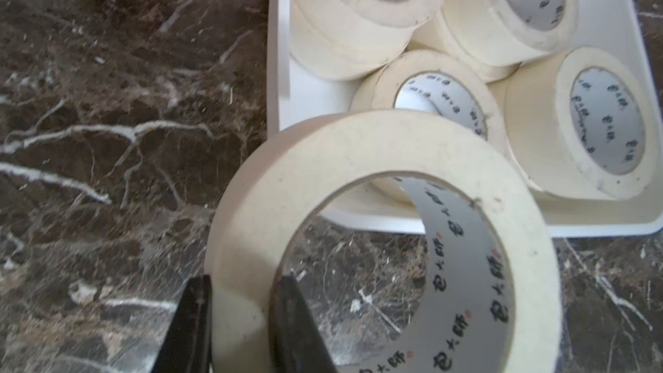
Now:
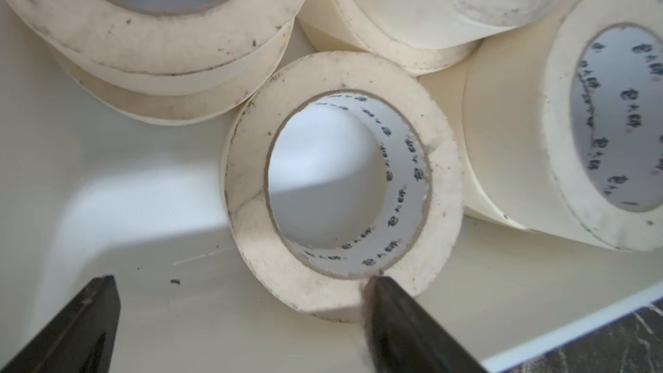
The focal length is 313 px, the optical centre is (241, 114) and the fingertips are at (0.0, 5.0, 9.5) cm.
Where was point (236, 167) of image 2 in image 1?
[378, 97]
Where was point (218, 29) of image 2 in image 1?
[402, 11]
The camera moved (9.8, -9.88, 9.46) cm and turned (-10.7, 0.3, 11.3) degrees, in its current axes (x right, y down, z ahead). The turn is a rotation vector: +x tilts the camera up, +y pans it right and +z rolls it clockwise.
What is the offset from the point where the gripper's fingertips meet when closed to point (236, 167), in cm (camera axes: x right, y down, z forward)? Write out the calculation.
Match in image 1: (378, 97)
Lens distortion: small
Corrected for the turn = (378, 97) rotated by (10.7, -0.3, -11.3) degrees = (369, 10)
Shift in y = 10 - 167 = -157 px
Pixels from centre = 10 - 114 = -104 px
Depth = (focal length · move down - pixels from centre · move ahead) / shift = (313 · (-9.88) - (-104) · 9.46) / (-157) = (-3092.44 - (-983.84)) / (-157) = -2108.6 / (-157) = 13.4 cm
Right of the camera ≈ -0.2 cm
Down from the camera ≈ 2.1 cm
Offset = (right, down, depth) - fingertips = (-0.2, 2.1, 13.4) - (0.0, 5.0, 9.5) = (-0.2, -2.9, 3.9) cm
Would the fingertips close on that exact spot? no
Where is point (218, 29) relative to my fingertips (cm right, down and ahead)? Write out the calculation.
Match in image 1: (402, 11)
Lens distortion: small
Corrected for the turn = (402, 11) rotated by (10.7, -0.3, -11.3) degrees = (384, -92)
Shift in x = 384 - 218 = 166 px
Pixels from centre = 384 - 241 = 143 px
Depth = (focal length · move right - pixels from centre · move ahead) / shift = (313 · 9.8 - 143 · 9.46) / 166 = (3067.4 - 1352.78) / 166 = 1714.62 / 166 = 10.3 cm
Right of the camera = (x - centre x) · depth / focal length = (218 - 241) · 10.3 / 313 = -0.8 cm
Down from the camera = (y - centre y) · depth / focal length = (29 - 114) · 10.3 / 313 = -2.8 cm
Offset = (right, down, depth) - fingertips = (-0.8, -2.8, 10.3) - (0.0, 5.0, 9.5) = (-0.8, -7.8, 0.8) cm
Would the fingertips close on that exact spot? no
